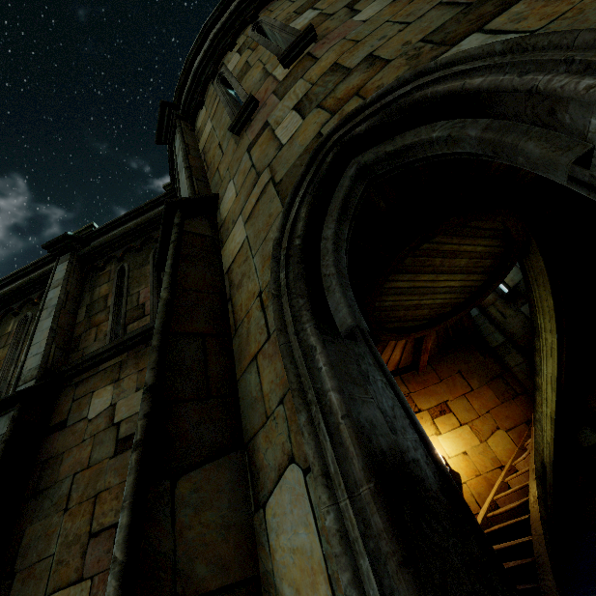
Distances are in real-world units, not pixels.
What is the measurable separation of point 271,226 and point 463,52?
5.33ft

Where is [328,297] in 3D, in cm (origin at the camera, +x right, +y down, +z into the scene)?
(21, -1, 207)

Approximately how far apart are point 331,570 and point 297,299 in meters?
1.26

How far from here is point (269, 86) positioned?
390 cm

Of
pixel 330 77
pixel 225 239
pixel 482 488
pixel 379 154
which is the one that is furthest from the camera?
pixel 482 488

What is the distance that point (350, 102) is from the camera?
7.94 feet

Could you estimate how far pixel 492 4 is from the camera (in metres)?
2.07

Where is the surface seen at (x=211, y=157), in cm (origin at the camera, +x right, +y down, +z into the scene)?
(-142, -230, 503)

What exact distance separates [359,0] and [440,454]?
31.3ft

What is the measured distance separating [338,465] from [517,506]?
7.11m

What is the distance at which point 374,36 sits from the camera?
2814mm

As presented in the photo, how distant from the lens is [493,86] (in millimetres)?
1555

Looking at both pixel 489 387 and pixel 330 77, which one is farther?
pixel 489 387

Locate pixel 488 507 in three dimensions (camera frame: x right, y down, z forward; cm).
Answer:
(439, 483, 719)

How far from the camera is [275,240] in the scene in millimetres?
2206

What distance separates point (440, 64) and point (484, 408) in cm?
944

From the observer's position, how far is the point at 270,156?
10.1 ft

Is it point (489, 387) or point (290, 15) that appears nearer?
point (290, 15)

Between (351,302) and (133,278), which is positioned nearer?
(351,302)

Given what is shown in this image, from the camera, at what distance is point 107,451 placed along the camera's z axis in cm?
438

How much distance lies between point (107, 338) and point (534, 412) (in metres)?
8.55

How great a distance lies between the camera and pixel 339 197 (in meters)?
2.30

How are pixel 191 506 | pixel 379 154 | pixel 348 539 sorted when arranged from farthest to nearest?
pixel 379 154 → pixel 191 506 → pixel 348 539
